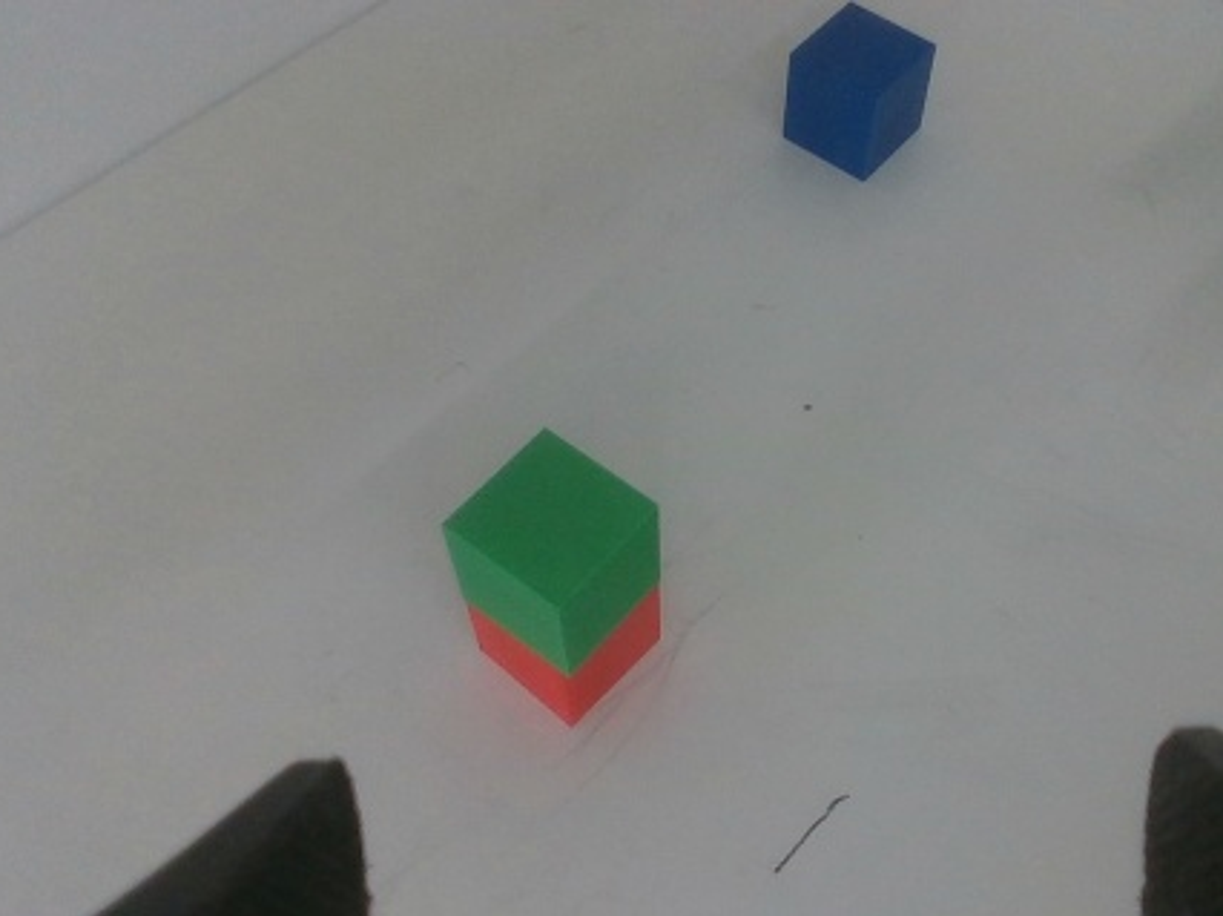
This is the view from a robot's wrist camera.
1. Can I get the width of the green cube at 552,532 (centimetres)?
6.8
